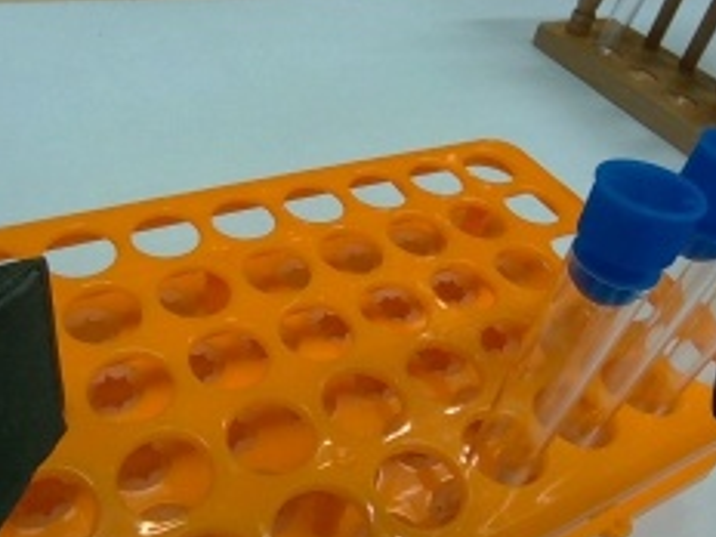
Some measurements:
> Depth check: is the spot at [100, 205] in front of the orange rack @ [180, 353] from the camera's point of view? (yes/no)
no
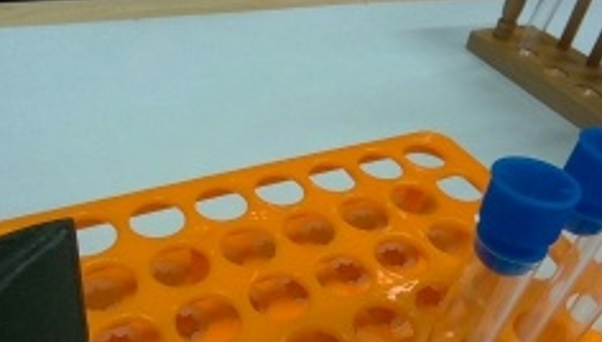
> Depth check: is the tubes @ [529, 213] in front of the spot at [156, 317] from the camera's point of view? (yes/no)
yes
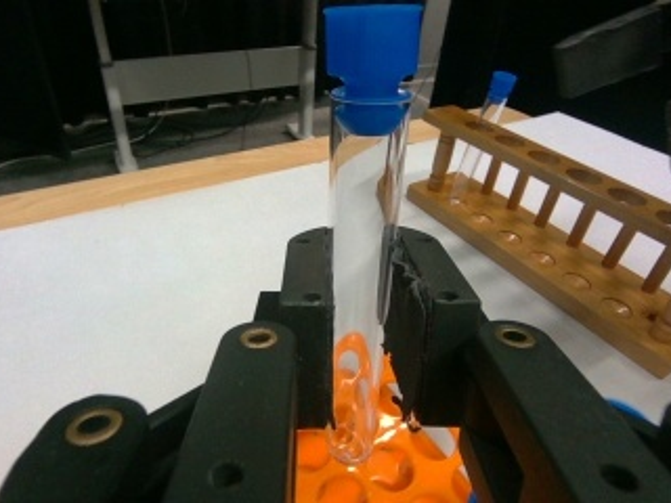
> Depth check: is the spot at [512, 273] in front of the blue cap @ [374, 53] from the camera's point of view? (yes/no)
no
